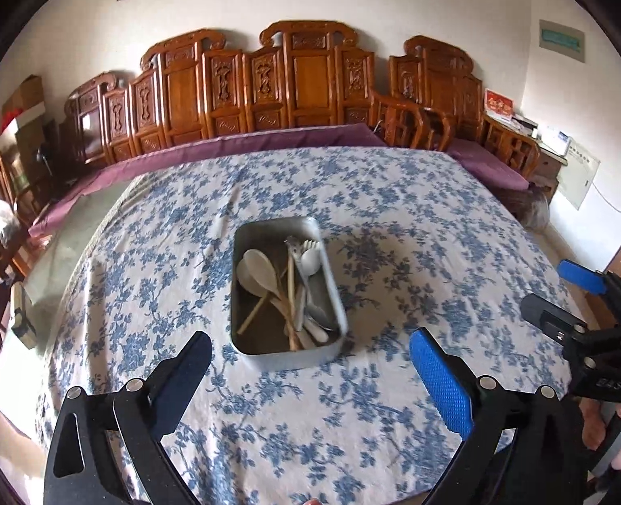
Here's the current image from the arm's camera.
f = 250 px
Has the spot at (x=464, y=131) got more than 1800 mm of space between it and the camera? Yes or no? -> No
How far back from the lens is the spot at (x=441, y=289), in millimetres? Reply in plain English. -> From the viewpoint of this photo, the spot at (x=441, y=289) is 338 mm away.
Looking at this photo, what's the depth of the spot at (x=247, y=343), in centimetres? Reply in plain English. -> Relative to the camera, the spot at (x=247, y=343) sits at a depth of 26.6 cm.
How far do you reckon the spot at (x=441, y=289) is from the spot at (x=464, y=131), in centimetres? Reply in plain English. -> The spot at (x=441, y=289) and the spot at (x=464, y=131) are 148.6 cm apart.
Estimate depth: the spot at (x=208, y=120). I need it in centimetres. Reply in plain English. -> From the viewpoint of this photo, the spot at (x=208, y=120) is 112.3 cm away.
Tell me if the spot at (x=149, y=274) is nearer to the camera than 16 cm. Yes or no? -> No
